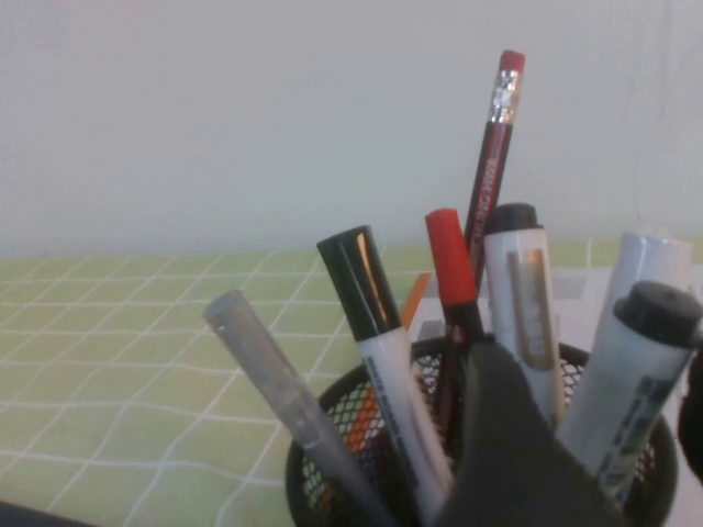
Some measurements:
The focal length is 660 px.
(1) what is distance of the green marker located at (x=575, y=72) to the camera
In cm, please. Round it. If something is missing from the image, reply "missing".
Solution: missing
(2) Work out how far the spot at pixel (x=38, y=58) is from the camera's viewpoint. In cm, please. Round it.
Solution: 54 centimetres
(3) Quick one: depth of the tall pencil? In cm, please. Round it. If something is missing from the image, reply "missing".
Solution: 19 centimetres
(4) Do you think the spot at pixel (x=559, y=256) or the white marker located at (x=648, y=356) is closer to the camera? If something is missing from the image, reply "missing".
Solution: The white marker located at (x=648, y=356)
